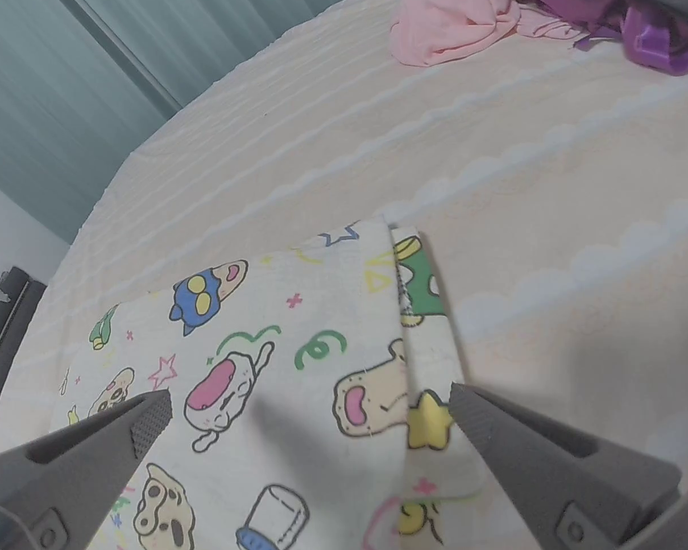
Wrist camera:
### Looking at this photo, what's the depth of the surface at column 189, row 42? Measure in metres. Roughly is fine. Digits only.
0.96

### Is the surface at column 57, row 307 more remote from the camera than the surface at column 268, row 137? Return a boolean.
True

### Which one is farther, camera-wise: the surface at column 106, row 166 or the surface at column 440, row 386?
surface at column 106, row 166

### For this image, determine the depth of the surface at column 505, row 110. Measure in metres. Roughly is fine. Digits only.
0.17

